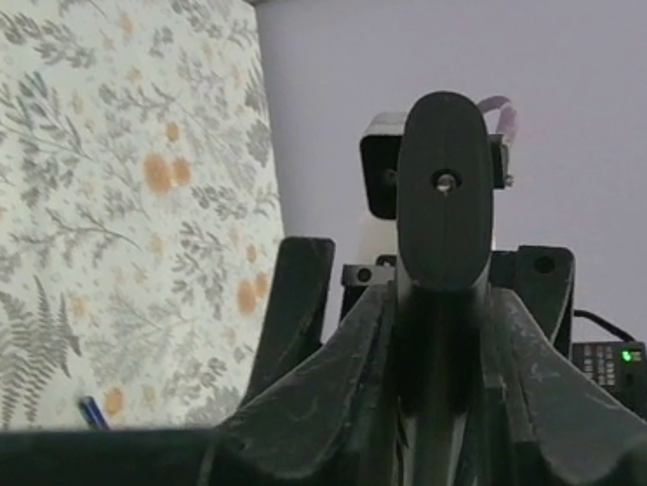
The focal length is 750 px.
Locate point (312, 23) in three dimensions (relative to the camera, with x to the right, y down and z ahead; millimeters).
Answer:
(-12, -280, 961)

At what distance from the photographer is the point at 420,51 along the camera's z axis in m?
0.90

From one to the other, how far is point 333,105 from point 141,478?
3.062 ft

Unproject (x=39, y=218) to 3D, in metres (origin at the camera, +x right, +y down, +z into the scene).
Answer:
(-0.201, -0.019, 0.584)

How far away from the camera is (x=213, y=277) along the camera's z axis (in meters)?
0.78

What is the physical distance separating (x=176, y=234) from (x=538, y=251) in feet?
1.69

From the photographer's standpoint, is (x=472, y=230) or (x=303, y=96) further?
(x=303, y=96)

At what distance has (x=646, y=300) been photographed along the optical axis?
2.610 feet

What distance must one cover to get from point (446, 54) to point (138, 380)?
0.51 meters

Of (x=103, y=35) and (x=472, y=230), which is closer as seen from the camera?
(x=472, y=230)

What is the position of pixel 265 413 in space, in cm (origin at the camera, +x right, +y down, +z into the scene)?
(-0.6, 1.9, 8.7)

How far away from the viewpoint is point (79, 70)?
645 mm

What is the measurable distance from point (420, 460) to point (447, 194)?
4.8 centimetres

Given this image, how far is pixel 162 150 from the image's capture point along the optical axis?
0.74m

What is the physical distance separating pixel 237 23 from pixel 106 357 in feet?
1.50

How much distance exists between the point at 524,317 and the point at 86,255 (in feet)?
1.80

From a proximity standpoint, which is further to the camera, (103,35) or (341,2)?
(341,2)

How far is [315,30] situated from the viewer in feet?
3.15

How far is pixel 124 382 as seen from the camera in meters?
0.64

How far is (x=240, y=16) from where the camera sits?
36.25 inches

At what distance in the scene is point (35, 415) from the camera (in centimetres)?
55.4

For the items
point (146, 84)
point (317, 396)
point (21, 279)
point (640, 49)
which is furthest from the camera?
point (640, 49)

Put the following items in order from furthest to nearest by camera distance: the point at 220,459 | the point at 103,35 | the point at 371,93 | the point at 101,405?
the point at 371,93, the point at 103,35, the point at 101,405, the point at 220,459
